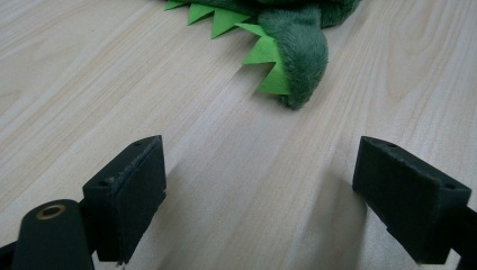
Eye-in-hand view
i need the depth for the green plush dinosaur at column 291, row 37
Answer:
roughly 11.0 cm
